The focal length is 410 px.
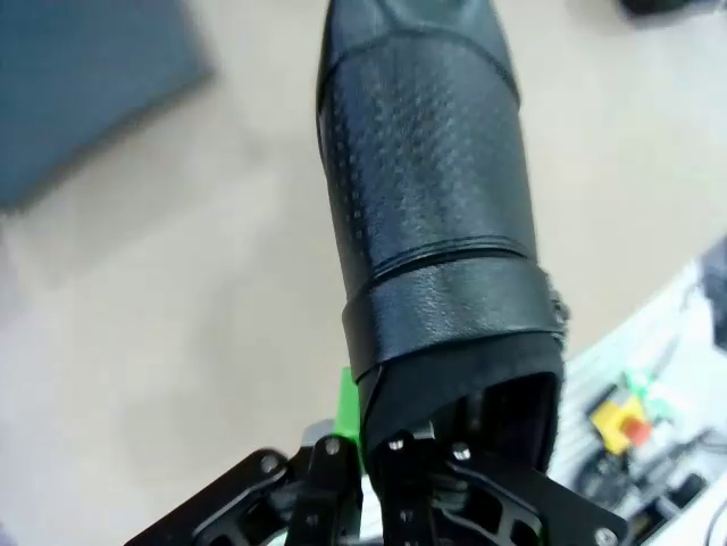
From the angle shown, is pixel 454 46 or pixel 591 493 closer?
pixel 454 46

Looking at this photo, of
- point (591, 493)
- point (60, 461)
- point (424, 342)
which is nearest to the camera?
point (424, 342)

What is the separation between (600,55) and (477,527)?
0.415m

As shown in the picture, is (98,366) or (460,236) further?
(98,366)

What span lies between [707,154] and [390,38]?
0.500 metres

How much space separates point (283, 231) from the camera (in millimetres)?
299

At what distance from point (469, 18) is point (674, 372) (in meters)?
0.669

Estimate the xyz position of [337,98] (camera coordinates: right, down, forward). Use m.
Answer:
(-0.008, -0.057, 0.120)

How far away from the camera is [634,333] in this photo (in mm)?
560

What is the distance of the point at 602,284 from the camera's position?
0.367 meters

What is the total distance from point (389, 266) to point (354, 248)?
13 mm

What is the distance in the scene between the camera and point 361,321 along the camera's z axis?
0.111 metres

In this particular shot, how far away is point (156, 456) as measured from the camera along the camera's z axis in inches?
12.43

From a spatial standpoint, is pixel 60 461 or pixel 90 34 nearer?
pixel 90 34

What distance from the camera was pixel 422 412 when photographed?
0.099 m

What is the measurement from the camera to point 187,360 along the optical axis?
30.5cm

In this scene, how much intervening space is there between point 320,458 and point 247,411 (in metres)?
0.243

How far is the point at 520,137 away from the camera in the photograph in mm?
126

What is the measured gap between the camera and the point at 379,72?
11.4 cm

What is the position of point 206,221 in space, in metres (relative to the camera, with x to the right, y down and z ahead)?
(-0.117, -0.043, 0.285)

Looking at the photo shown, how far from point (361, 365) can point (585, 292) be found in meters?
0.335

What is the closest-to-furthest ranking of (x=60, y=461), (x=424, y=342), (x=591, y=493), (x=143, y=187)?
1. (x=424, y=342)
2. (x=143, y=187)
3. (x=60, y=461)
4. (x=591, y=493)

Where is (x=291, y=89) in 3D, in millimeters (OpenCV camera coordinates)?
(-54, -139, 276)
